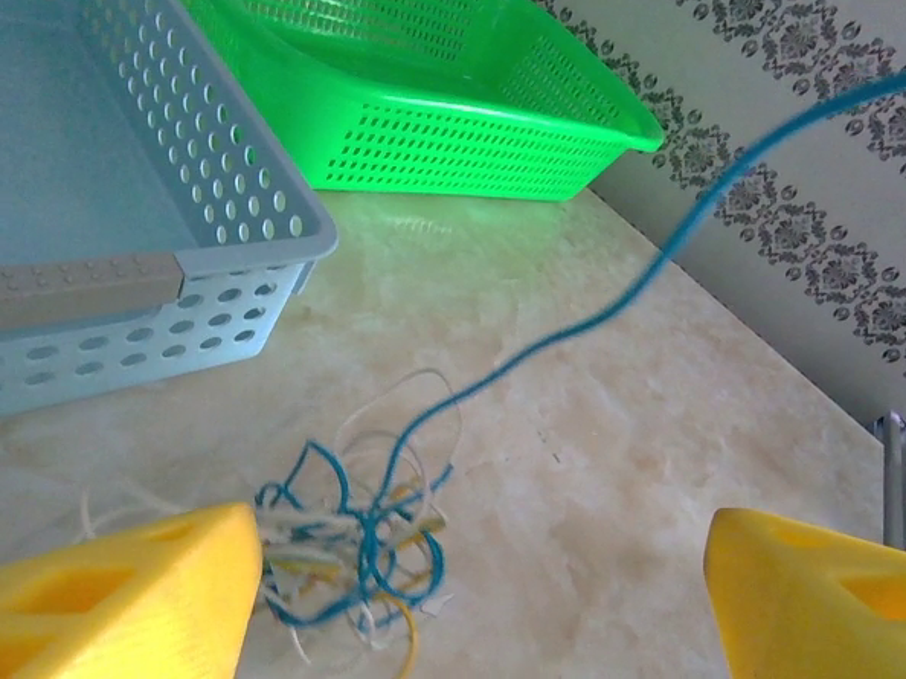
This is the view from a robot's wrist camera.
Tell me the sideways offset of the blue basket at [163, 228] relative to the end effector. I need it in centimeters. 15.9 to the left
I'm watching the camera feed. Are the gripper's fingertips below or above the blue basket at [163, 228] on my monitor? below
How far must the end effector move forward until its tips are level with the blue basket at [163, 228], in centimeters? 21.7
